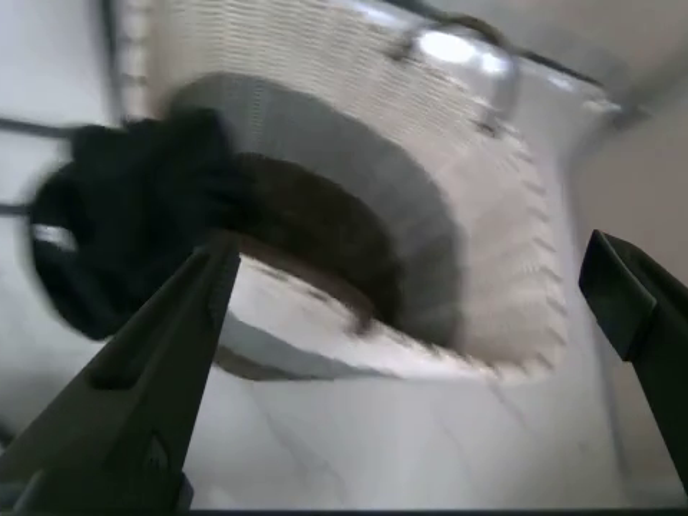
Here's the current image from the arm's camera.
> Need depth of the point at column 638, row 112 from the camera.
128.3 centimeters
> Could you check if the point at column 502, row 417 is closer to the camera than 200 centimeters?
Yes
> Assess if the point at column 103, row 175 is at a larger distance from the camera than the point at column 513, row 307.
No
